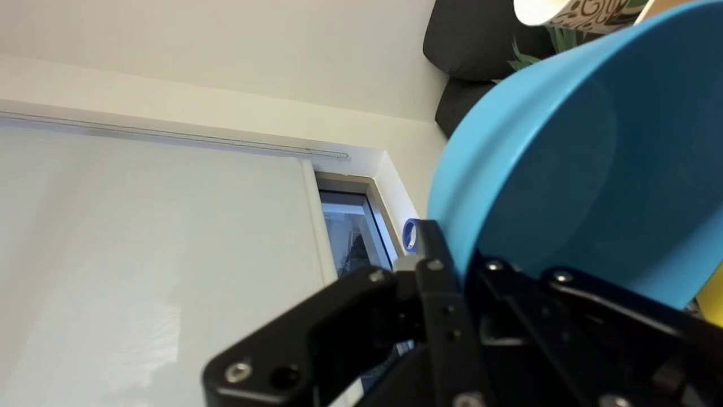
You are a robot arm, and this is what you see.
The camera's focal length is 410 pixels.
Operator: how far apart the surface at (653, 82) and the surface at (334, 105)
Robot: The distance is about 59.2 inches.
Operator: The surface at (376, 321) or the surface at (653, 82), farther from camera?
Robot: The more distant is the surface at (653, 82).
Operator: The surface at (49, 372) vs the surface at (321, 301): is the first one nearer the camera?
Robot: no
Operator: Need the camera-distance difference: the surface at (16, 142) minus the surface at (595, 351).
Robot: By about 40.0 inches.
